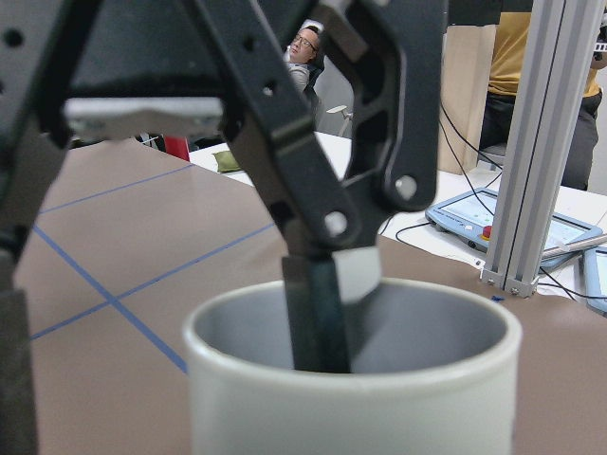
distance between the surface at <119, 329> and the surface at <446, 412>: 0.55 m.
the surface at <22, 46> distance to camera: 0.08 m.
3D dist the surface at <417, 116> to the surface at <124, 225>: 0.81 m.
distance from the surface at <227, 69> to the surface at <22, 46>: 0.04 m.
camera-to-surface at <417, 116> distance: 0.12 m.
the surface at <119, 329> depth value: 0.57 m.
